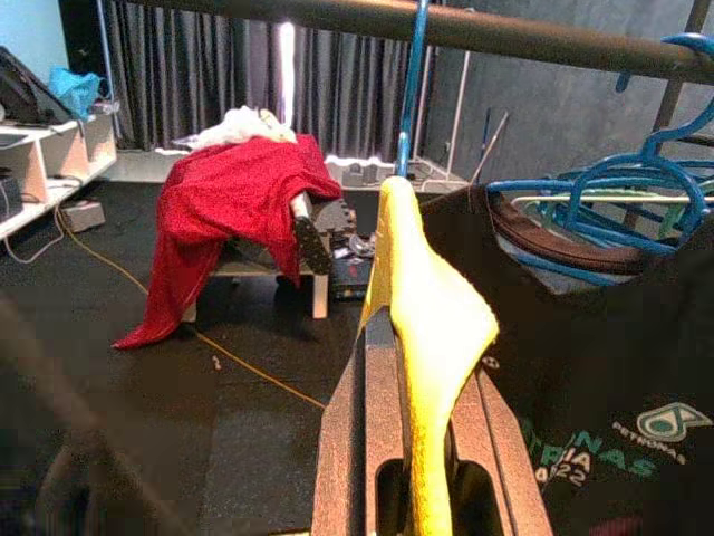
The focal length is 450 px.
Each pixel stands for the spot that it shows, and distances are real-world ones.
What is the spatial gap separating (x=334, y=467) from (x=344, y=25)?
0.871 ft

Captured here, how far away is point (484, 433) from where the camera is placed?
0.231 ft

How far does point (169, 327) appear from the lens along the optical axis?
1.375 m

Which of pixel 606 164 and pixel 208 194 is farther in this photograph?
pixel 208 194

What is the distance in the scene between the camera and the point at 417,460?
69 millimetres

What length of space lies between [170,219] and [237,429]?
2.038 feet

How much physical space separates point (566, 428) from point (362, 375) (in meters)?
0.318

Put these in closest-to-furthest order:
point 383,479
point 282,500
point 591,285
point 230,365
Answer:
1. point 383,479
2. point 591,285
3. point 282,500
4. point 230,365

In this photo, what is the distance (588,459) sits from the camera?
33.2cm

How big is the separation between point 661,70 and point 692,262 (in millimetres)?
128

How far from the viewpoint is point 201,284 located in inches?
53.85

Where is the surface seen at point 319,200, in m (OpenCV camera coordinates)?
(-0.117, -0.188, 1.400)

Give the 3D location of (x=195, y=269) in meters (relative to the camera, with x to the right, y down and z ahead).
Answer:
(-0.483, 0.025, 1.354)

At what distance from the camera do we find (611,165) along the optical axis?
1.039 ft

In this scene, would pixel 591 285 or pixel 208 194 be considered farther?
pixel 208 194

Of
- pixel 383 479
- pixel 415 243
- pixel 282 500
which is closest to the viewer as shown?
pixel 383 479

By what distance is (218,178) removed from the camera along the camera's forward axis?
4.512 ft

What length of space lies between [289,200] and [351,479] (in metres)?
1.263

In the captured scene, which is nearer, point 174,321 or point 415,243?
point 415,243

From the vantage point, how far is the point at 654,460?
1.023ft

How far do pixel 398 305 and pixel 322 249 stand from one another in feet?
3.854

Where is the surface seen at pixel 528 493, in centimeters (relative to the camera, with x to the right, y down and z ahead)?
(2.5, 3.4, 6.6)

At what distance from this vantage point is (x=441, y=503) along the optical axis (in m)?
0.066
